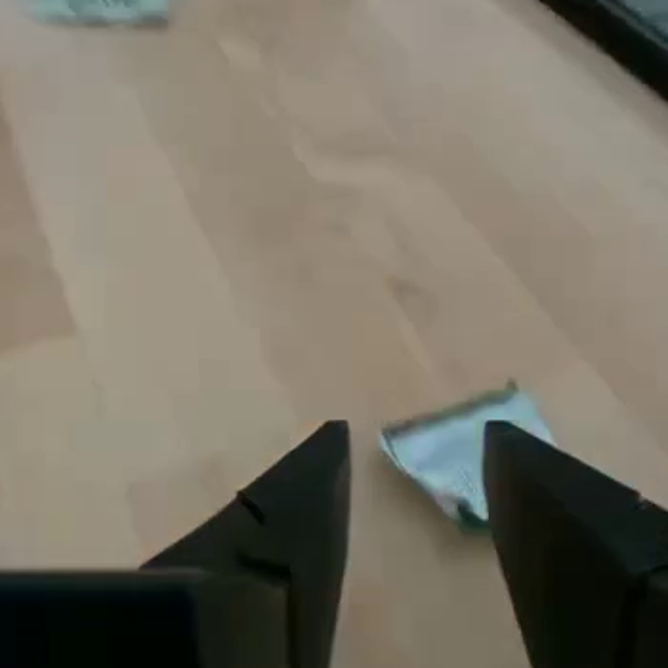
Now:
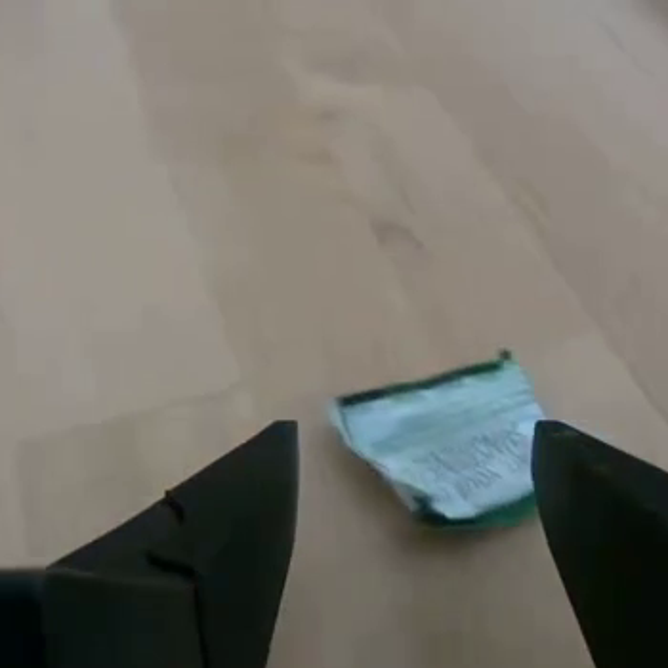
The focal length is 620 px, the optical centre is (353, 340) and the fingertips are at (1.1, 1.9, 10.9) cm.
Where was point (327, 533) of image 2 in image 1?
[385, 540]
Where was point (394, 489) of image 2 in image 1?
[437, 502]
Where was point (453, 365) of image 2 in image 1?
[469, 394]
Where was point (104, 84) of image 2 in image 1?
[148, 178]
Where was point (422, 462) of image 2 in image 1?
[457, 477]
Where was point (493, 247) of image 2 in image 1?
[490, 294]
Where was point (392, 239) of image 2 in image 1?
[406, 296]
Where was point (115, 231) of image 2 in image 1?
[176, 305]
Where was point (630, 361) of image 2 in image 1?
[614, 384]
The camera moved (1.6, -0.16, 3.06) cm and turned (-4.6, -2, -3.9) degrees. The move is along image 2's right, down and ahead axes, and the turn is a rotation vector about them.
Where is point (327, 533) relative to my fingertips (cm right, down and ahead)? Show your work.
Match in image 1: (385, 540)
Lens distortion: small
Corrected for the turn = (385, 540) rotated by (4.6, 2, 3.9) degrees = (394, 489)
Parallax in x = 394 - 327 = 67 px
Pixels from centre = 394 - 353 = 41 px
Depth = (focal length * move right - pixels from centre * move ahead) / parallax = (620 * 1.6 - 41 * 3.06) / 67 = (992 - 125.46) / 67 = 866.54 / 67 = 12.9 cm
Right of the camera = (x - centre x) * depth / focal length = (327 - 353) * 12.9 / 620 = -0.5 cm
Down from the camera = (y - centre y) * depth / focal length = (533 - 340) * 12.9 / 620 = 4.0 cm
Offset = (right, down, depth) - fingertips = (-0.5, 4.0, 12.9) - (1.1, 1.9, 10.9) = (-1.6, 2.1, 2.0) cm
Between the fingers? no
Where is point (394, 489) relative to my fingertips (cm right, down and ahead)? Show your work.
Match in image 1: (437, 502)
Lens distortion: small
Corrected for the turn = (437, 502) rotated by (4.6, 2, 3.9) degrees = (448, 456)
Parallax in x = 448 - 394 = 54 px
Pixels from centre = 448 - 353 = 95 px
Depth = (focal length * move right - pixels from centre * move ahead) / parallax = (620 * 1.6 - 95 * 3.06) / 54 = (992 - 290.7) / 54 = 701.3 / 54 = 13.0 cm
Right of the camera = (x - centre x) * depth / focal length = (394 - 353) * 13.0 / 620 = 0.9 cm
Down from the camera = (y - centre y) * depth / focal length = (489 - 340) * 13.0 / 620 = 3.1 cm
Offset = (right, down, depth) - fingertips = (0.9, 3.1, 13.0) - (1.1, 1.9, 10.9) = (-0.2, 1.2, 2.1) cm
Between the fingers? no
